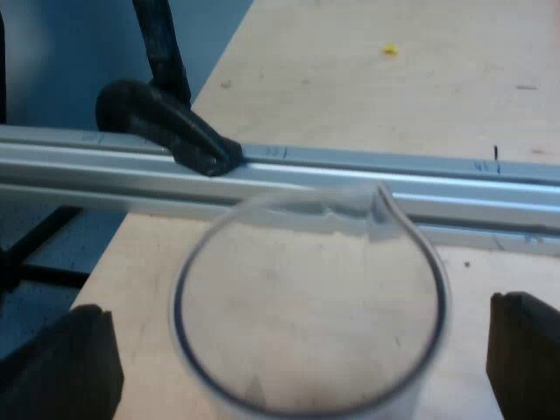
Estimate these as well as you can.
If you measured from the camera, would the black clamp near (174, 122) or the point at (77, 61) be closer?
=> the black clamp near (174, 122)
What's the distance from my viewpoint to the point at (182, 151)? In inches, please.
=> 10.2 inches
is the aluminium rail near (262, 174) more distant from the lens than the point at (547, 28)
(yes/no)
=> no
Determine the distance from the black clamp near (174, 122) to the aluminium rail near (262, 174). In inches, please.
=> 1.9 inches
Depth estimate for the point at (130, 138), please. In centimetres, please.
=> 27.8 centimetres
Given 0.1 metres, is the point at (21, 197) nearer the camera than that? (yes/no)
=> no
